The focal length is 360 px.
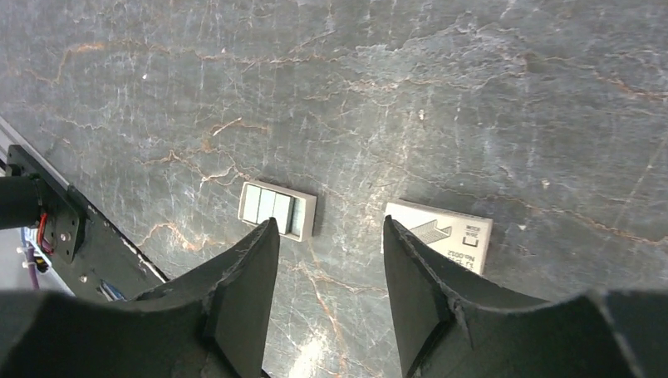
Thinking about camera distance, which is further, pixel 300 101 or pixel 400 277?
pixel 300 101

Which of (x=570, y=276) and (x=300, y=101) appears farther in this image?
(x=300, y=101)

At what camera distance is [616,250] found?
163 mm

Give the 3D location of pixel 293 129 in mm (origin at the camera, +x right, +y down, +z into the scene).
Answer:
(-28, -42, 250)

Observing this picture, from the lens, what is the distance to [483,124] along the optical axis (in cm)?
18.7

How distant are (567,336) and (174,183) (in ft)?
1.081

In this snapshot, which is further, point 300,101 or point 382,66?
point 300,101

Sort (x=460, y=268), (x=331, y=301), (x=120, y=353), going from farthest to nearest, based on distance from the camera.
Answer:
(x=331, y=301) → (x=460, y=268) → (x=120, y=353)

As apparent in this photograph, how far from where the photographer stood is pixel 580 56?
164mm

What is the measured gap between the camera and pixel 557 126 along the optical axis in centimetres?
17.0

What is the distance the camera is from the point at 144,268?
0.353 meters

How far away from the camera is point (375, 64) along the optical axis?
0.215m

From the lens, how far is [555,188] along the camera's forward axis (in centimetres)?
17.3

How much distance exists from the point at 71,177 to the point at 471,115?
1.455ft

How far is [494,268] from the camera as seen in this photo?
7.46 inches

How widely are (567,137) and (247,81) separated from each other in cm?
21.0

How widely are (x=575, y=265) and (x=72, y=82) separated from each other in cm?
49.7

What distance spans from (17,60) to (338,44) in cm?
49.5

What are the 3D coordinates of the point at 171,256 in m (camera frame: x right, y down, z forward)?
(-0.150, 0.062, 0.331)

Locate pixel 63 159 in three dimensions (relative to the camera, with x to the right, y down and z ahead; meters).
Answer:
(-0.323, -0.036, 0.425)

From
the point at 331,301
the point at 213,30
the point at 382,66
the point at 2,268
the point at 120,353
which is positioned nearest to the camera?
the point at 120,353

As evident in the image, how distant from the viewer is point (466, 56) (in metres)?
0.189

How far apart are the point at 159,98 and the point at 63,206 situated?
0.206 metres
